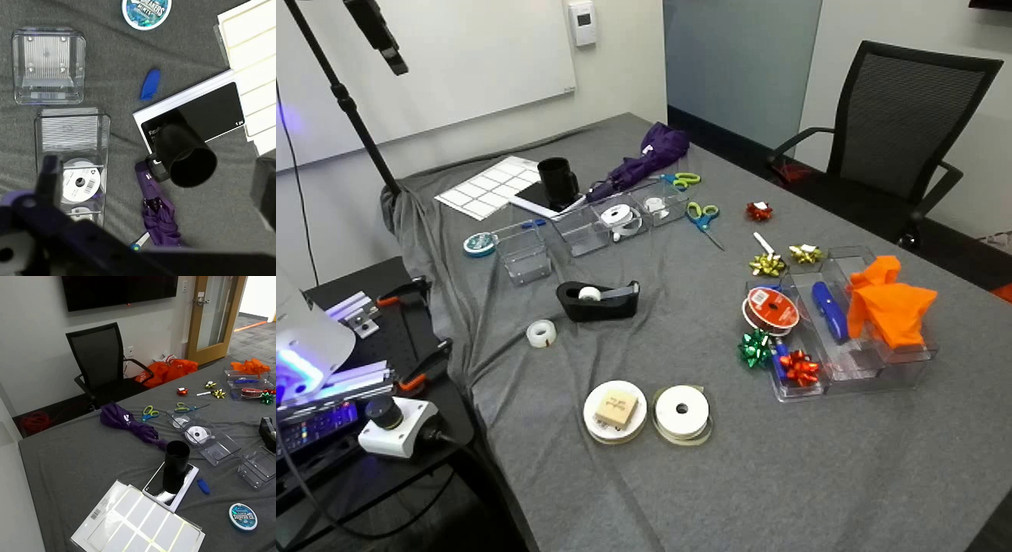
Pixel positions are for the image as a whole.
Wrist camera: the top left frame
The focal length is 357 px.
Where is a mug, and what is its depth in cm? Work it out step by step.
Position in the image: (184, 147)
Endpoints: (159, 128), (205, 181)
Size in pixels = sqrt((205 - 159)^2 + (181 - 128)^2) = 70 px
Physical size: about 12.4 cm
Depth = focal length * physical size / size in pixels = 357 * 12.4 / 70 = 63.2 cm
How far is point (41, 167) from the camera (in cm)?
68.9
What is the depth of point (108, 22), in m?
0.581
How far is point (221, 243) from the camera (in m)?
0.901
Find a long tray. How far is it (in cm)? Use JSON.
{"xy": [70, 134], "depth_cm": 67.1}
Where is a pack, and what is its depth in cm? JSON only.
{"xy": [211, 105], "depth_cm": 68.1}
